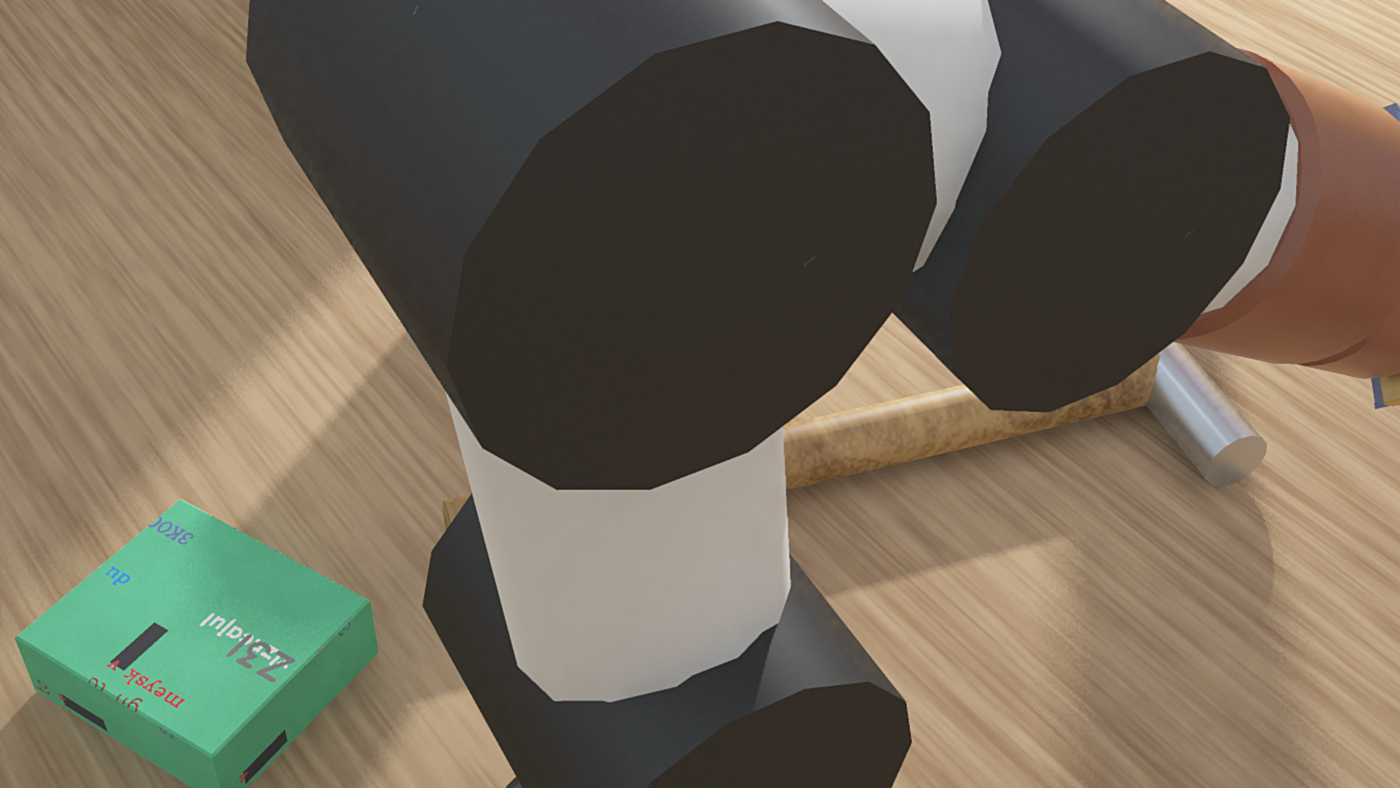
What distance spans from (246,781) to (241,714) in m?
0.026

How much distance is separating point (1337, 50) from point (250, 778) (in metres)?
0.693

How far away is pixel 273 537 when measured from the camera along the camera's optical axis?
1.949 feet

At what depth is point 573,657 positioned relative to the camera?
1.102ft

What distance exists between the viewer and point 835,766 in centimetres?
36.6

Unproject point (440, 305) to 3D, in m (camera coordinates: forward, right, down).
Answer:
(0.228, -0.037, -0.013)

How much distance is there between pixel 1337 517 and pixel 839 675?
0.350 meters

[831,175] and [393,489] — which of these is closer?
[831,175]

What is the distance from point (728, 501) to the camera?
12.11 inches

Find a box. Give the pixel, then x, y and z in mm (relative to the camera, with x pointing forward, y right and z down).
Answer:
(200, 648), at (519, -161, 82)

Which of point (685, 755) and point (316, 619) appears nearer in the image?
point (685, 755)

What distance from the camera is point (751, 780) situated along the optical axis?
350 mm

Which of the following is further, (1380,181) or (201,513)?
(201,513)

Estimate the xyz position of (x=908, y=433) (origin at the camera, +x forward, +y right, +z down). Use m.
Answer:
(0.617, 0.080, 0.015)

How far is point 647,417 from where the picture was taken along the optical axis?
258 millimetres

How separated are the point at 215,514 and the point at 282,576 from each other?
73 millimetres

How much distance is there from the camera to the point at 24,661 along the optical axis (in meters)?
0.528

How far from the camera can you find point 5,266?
0.705m
